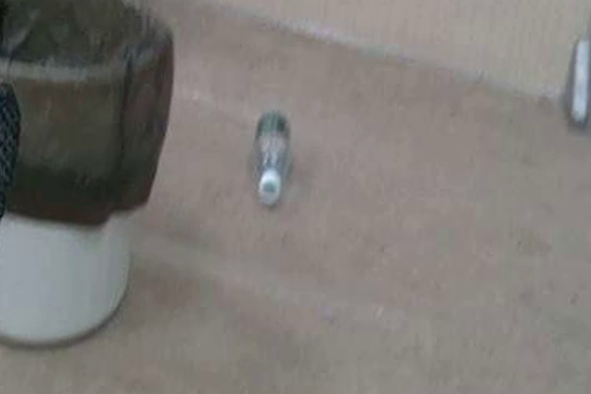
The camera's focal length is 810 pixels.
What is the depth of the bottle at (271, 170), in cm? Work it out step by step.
Actual size ≈ 13.4 cm
Edges: (271, 112), (271, 204)
Size in the image = 204 − 112 = 92 px
Distance from the camera = focal length × actual size ÷ size in the image = 810 × 13.4 ÷ 92 = 118.0 cm
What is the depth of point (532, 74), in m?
1.720
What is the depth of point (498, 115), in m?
1.590
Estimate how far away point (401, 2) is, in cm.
174.6
